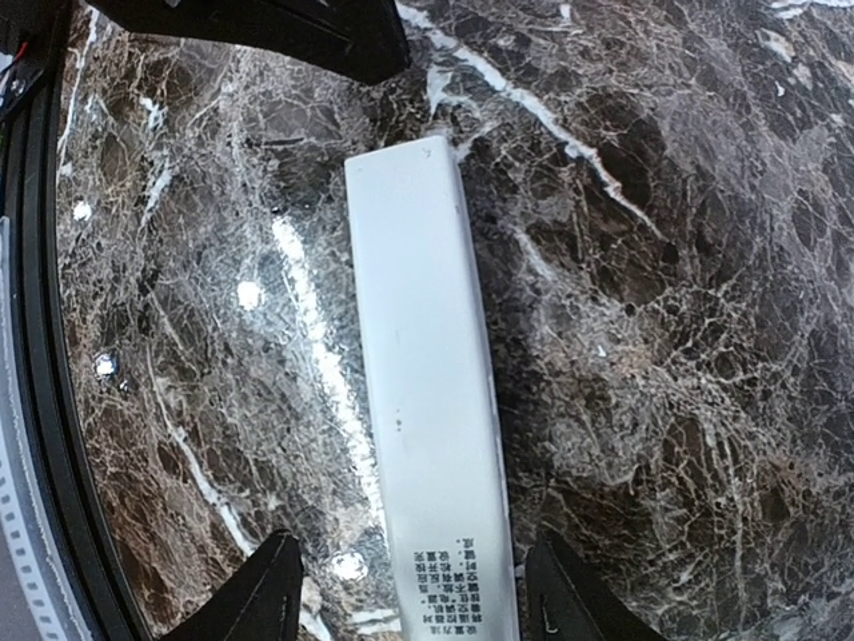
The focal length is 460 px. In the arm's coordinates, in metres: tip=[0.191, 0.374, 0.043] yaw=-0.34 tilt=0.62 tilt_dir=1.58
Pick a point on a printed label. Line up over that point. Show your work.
Printed label: pixel (447, 581)
Where the gripper would land: (423, 543)
Error right in the image ≈ 0.006 m
Error up in the image ≈ -0.010 m
Image right, in the arm's axes = (cos(yaw), sin(yaw)) = (cos(-0.34), sin(-0.34)) = (0.943, -0.333)
Image up, in the arm's axes = (-sin(yaw), cos(yaw)) = (0.333, 0.943)
Move = error right × image right + error up × image up = 0.006 × (0.943, -0.333) + (-0.010) × (0.333, 0.943) = (0.002, -0.011) m
New position = tip + move = (0.191, 0.374) + (0.002, -0.011) = (0.193, 0.363) m
Distance to move = √(0.002² + (-0.011)²) = 0.011 m
Lined up already (within 0.02 m)? 0.011 < 0.02, so yes
